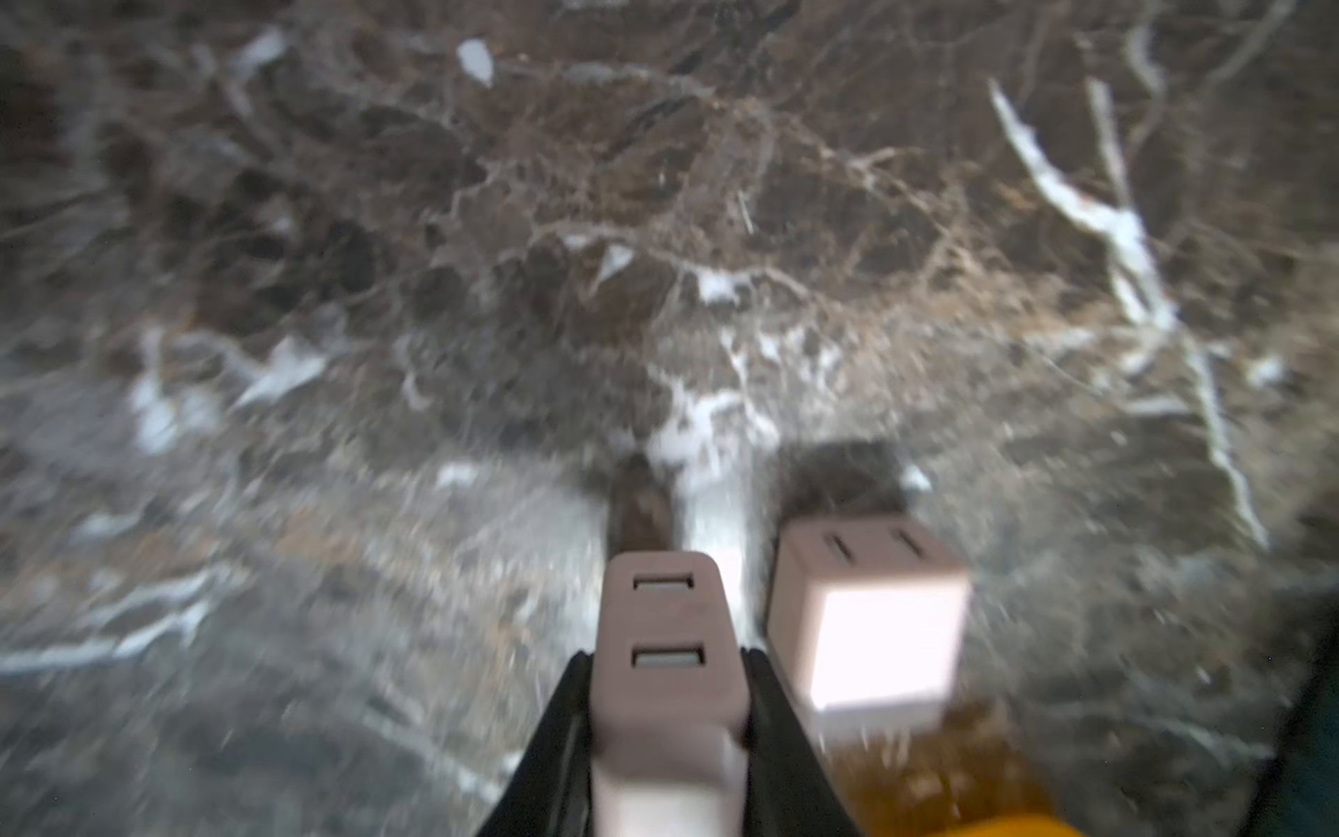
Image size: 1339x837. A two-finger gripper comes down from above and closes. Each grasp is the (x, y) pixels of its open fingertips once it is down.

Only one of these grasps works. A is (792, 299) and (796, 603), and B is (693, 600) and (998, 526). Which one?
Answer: B

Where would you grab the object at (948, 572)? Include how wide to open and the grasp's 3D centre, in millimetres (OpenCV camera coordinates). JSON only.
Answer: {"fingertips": [[801, 703], [867, 467]], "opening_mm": 72, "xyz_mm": [46, 47, 126]}

